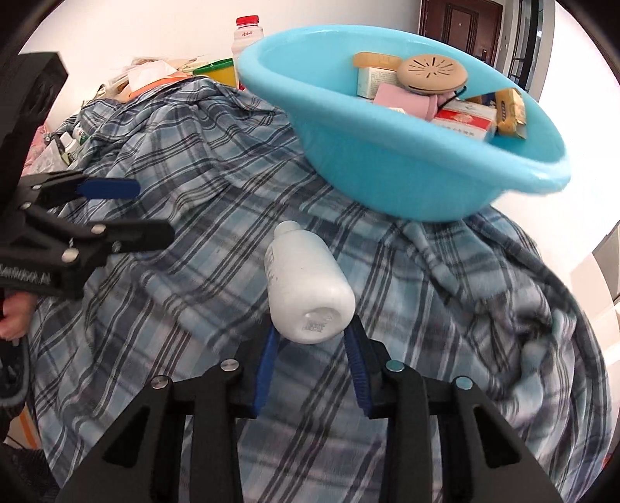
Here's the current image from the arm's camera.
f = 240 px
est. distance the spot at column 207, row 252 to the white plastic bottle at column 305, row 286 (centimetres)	11.6
